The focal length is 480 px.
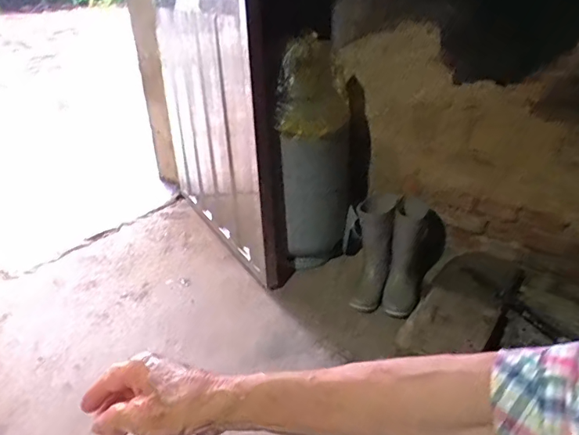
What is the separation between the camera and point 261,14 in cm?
122.9

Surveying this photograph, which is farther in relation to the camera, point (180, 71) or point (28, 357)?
point (180, 71)

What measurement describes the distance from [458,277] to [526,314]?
0.18 meters

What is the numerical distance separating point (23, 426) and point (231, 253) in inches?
32.20

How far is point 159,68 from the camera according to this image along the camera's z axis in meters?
2.17

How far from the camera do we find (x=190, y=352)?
125.8 centimetres

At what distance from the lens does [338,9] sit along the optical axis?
2012mm

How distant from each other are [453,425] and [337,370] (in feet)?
0.27

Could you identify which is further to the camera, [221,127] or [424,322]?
[221,127]

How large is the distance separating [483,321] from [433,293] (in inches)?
5.56

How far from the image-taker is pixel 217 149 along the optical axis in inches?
66.05

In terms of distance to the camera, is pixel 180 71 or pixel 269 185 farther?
pixel 180 71

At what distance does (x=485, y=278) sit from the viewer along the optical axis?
1.32 meters

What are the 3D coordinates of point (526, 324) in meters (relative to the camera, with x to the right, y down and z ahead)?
(0.595, 0.269, 1.216)

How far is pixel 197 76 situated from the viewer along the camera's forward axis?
65.90 inches

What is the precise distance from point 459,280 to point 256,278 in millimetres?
608

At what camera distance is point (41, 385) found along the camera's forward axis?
113.8cm

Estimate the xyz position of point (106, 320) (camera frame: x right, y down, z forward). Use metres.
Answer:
(-0.522, 0.293, 1.374)

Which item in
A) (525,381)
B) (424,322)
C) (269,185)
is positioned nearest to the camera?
(525,381)

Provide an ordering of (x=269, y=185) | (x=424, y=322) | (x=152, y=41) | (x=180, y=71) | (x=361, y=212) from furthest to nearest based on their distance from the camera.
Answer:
(x=152, y=41) → (x=180, y=71) → (x=361, y=212) → (x=269, y=185) → (x=424, y=322)

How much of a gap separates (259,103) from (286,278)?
1.801 ft

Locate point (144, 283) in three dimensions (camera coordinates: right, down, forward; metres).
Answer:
(-0.467, 0.213, 1.556)

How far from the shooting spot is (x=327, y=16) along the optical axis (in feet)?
6.86
